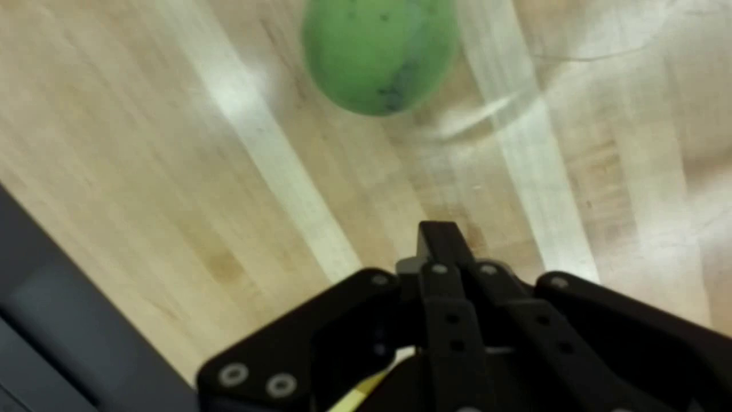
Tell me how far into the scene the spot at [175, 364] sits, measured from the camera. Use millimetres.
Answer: Around 360 mm
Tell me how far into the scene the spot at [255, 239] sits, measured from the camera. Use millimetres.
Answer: Around 286 mm
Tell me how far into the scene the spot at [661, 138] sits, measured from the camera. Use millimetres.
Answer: Around 214 mm
